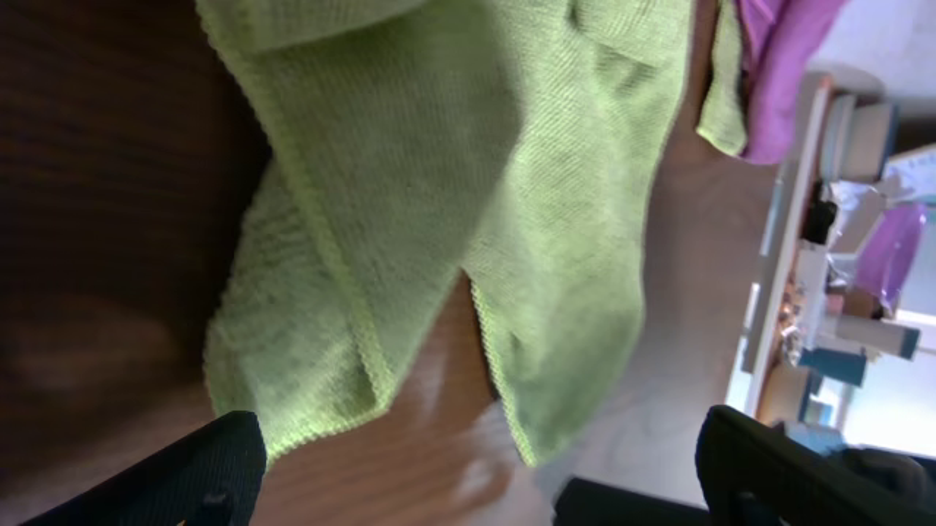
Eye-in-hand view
gripper-frame offset to the light green cloth seen at <723, 129>? Answer: right by 20.4 centimeters, up by 0.2 centimeters, forward by 32.3 centimeters
